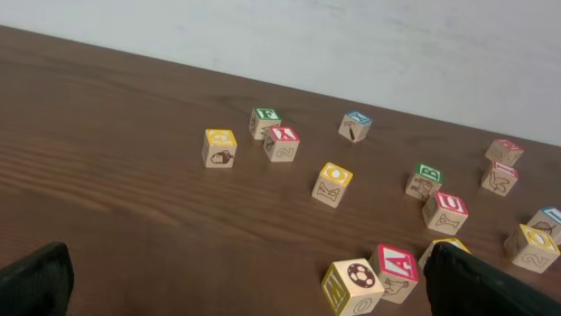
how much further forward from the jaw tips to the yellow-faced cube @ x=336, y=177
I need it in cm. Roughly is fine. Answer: Around 24 centimeters to go.
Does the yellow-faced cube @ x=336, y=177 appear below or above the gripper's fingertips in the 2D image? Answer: The yellow-faced cube @ x=336, y=177 appears above the gripper's fingertips in the 2D image.
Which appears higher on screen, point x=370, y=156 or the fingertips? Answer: In the image, point x=370, y=156 appears higher than the fingertips.
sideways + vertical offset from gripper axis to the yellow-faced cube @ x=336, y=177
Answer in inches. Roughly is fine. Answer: Shift 4 inches right and 5 inches down.
